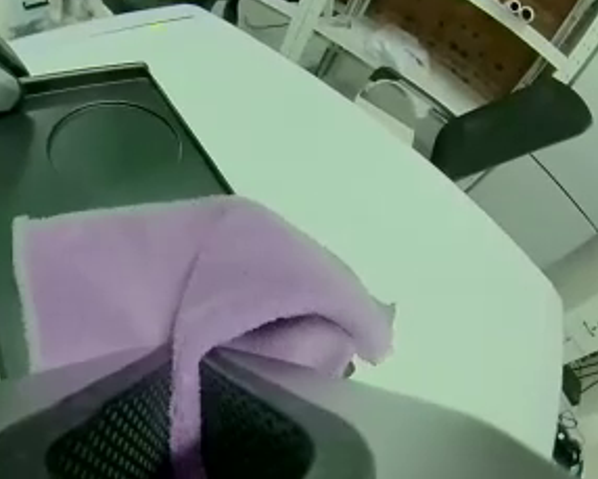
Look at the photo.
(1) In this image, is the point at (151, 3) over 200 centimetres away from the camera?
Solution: No.
